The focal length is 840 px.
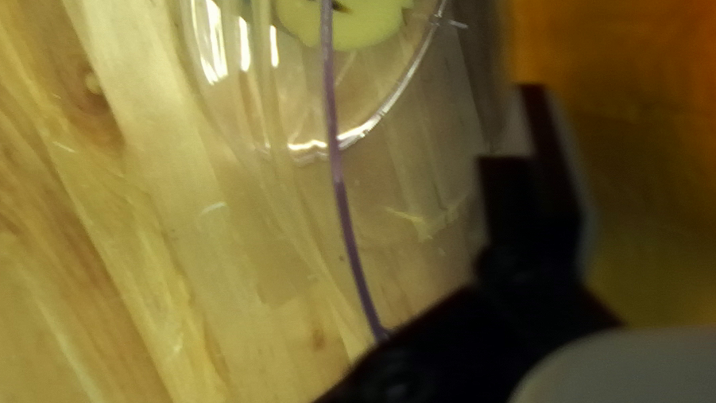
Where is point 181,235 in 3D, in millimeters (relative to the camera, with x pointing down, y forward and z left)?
(17, 446, 92)

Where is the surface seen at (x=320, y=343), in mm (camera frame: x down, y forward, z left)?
(86, 517, 22)

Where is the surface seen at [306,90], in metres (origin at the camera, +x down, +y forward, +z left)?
(-0.062, 0.464, 0.028)

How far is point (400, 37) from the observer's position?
490 mm

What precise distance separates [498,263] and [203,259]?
0.363 meters

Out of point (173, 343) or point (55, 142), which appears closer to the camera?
point (55, 142)

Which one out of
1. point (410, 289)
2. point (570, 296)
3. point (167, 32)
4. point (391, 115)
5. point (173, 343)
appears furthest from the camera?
point (410, 289)

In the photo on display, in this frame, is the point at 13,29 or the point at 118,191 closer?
the point at 13,29

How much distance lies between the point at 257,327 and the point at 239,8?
0.180 meters

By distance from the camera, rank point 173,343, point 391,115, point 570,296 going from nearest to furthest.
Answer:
point 570,296
point 173,343
point 391,115

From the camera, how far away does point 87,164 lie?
1.337ft

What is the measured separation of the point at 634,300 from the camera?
0.493ft

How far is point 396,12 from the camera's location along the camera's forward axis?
0.474 meters

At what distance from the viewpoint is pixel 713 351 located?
0.075 metres

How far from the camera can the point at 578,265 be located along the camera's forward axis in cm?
11.3

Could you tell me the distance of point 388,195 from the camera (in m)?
0.516

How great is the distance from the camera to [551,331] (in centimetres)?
9.7

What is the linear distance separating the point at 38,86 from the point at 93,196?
6.0cm

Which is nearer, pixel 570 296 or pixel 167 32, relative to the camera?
pixel 570 296

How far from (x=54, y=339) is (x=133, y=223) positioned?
0.067 meters

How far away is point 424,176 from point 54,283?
0.227 metres

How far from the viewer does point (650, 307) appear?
5.90 inches

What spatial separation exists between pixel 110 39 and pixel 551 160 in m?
0.319
